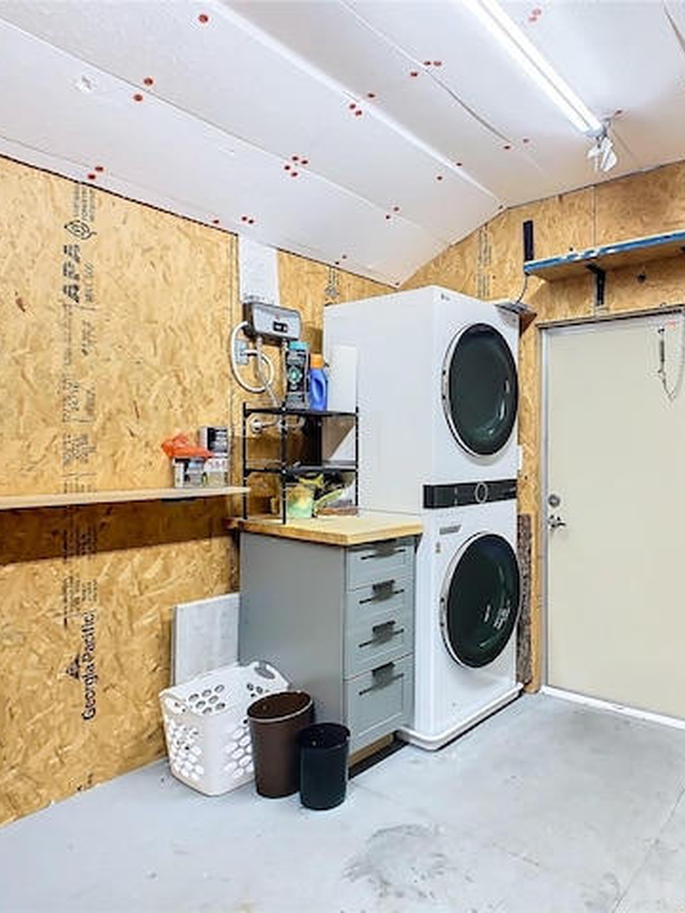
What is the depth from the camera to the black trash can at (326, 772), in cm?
226.0
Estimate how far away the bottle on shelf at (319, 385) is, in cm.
293.9
